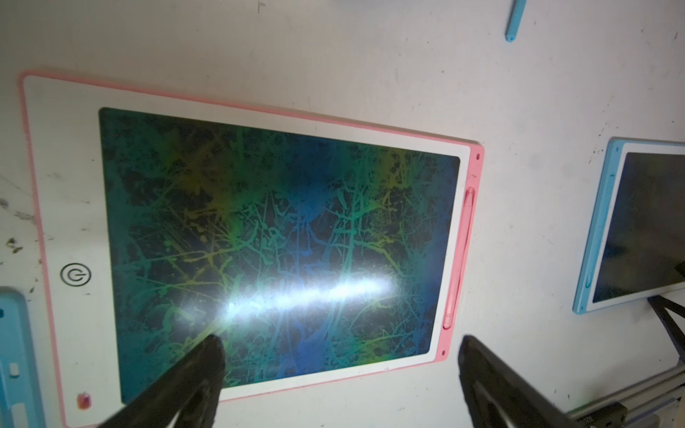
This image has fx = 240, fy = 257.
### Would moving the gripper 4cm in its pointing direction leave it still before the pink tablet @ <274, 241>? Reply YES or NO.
YES

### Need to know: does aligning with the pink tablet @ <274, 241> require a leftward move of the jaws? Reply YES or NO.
YES

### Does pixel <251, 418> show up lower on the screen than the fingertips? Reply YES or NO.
YES

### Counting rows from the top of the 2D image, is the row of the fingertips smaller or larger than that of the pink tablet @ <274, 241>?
larger

